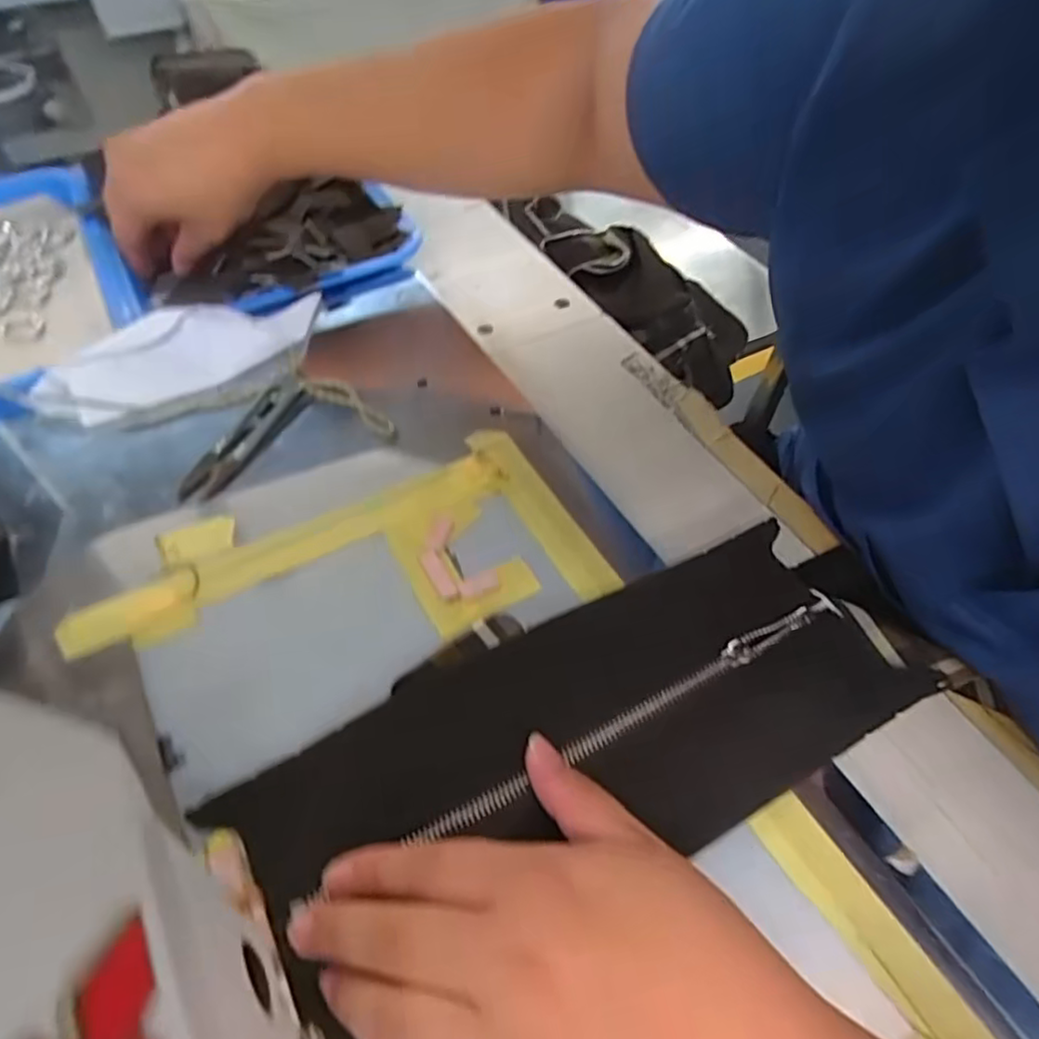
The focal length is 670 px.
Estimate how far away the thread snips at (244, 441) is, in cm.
40.3
